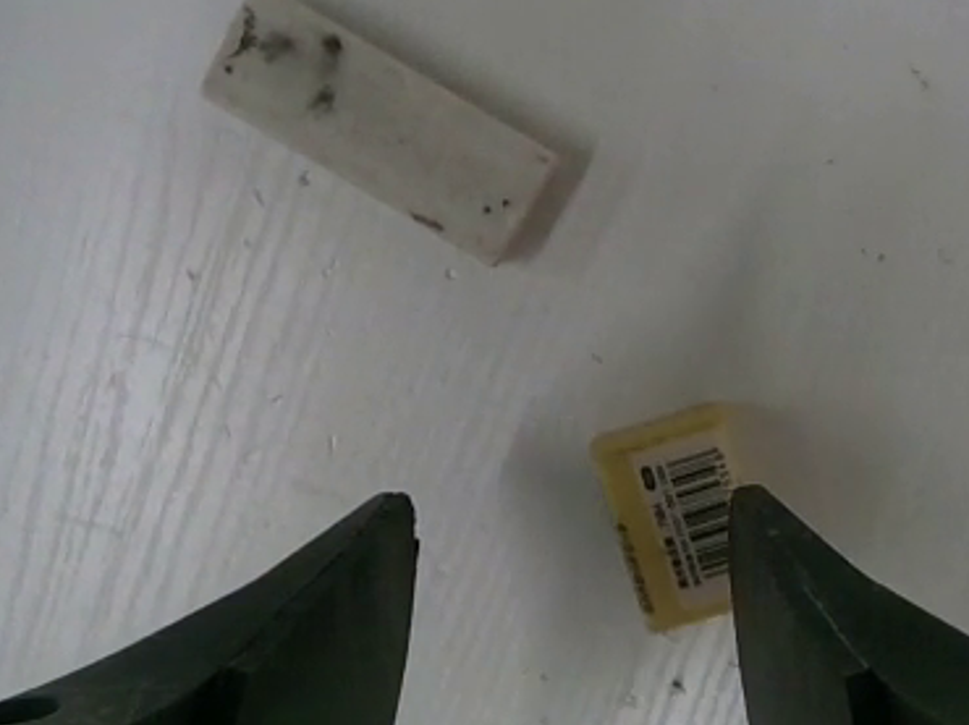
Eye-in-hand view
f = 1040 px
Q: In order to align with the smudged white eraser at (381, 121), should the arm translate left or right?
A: The smudged white eraser at (381, 121)? left.
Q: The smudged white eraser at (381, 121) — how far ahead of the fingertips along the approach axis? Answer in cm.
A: Close to 5.2 cm.
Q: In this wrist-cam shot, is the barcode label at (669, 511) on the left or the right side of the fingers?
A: Going by the photo, right.
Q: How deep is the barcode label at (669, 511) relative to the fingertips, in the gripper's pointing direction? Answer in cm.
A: That'd be 0.9 cm.
